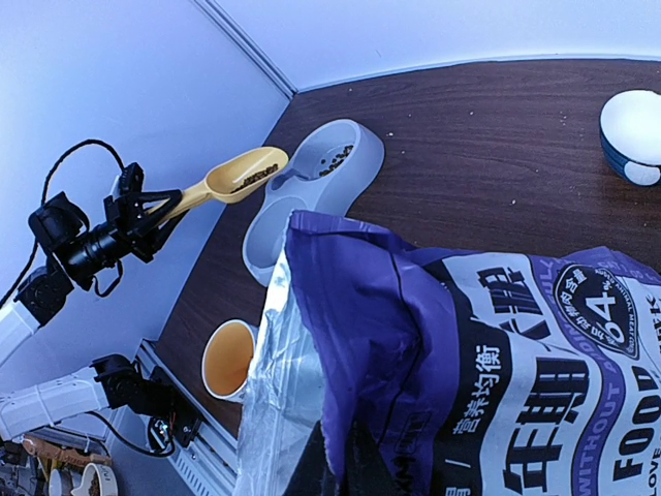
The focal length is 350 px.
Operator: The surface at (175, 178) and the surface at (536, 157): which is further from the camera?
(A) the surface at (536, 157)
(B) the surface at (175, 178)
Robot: B
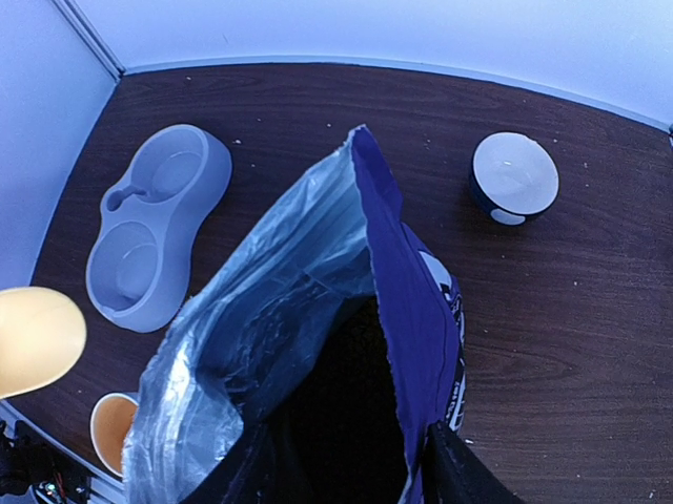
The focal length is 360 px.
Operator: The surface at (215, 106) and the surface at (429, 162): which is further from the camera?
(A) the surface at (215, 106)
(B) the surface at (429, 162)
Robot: A
